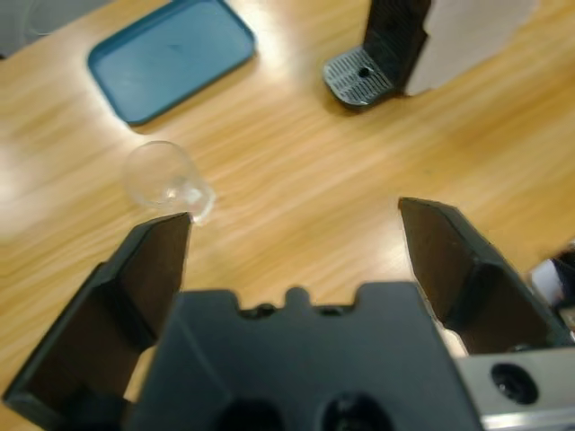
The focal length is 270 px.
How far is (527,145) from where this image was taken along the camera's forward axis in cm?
36.2

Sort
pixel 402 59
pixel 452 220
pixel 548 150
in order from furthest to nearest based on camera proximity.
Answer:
pixel 548 150
pixel 402 59
pixel 452 220

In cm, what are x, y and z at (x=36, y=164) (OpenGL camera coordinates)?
(-37.4, 9.9, -38.0)

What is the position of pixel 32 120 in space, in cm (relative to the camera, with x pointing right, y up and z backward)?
(-40.0, 17.2, -39.7)

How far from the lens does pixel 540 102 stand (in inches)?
14.84

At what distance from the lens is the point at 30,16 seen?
4.563 ft

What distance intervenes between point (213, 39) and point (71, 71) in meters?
0.233

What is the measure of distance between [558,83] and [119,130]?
0.657 metres

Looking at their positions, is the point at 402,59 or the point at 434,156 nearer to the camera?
the point at 402,59

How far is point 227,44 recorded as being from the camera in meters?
0.411

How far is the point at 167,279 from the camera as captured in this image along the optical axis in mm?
99

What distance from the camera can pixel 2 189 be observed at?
374mm

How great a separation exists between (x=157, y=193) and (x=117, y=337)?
32.8cm

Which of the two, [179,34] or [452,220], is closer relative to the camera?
[452,220]

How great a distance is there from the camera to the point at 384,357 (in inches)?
1.77

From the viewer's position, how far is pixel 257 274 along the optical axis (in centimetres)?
33.7

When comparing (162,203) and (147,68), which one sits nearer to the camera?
(162,203)

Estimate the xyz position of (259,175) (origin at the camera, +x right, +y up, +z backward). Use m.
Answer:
(-0.047, 0.079, -0.366)

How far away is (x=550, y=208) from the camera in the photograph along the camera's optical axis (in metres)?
0.342

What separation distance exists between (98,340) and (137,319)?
12mm

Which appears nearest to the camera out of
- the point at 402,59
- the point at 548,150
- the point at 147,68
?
the point at 402,59

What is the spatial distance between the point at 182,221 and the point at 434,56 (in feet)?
1.184

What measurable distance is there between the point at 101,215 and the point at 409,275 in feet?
1.353
